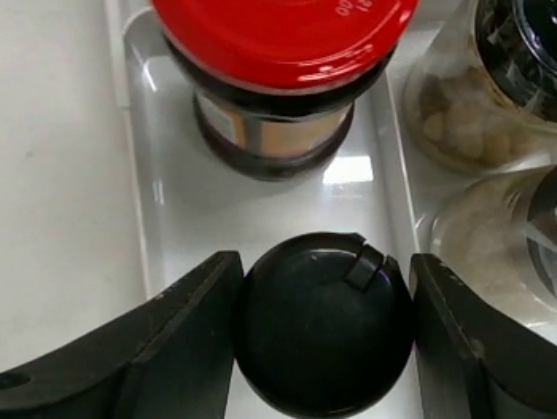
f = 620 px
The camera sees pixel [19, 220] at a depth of 27 cm.
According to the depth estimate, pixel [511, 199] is 20 cm from the camera.
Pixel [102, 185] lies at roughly 27 cm from the camera.
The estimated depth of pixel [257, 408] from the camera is 26 cm.
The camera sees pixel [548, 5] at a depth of 17 cm.
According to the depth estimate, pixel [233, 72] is 14 cm from the camera.
